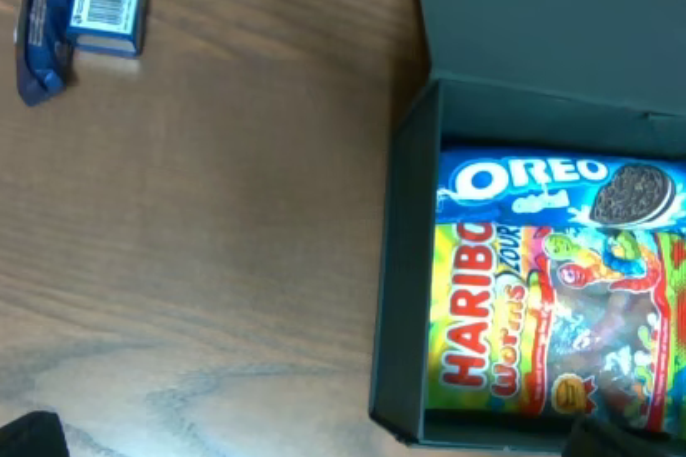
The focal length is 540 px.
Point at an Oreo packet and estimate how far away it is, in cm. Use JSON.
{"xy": [517, 186], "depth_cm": 30.6}
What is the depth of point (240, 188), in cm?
33.2
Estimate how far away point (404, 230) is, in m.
0.303
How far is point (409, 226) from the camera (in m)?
0.297
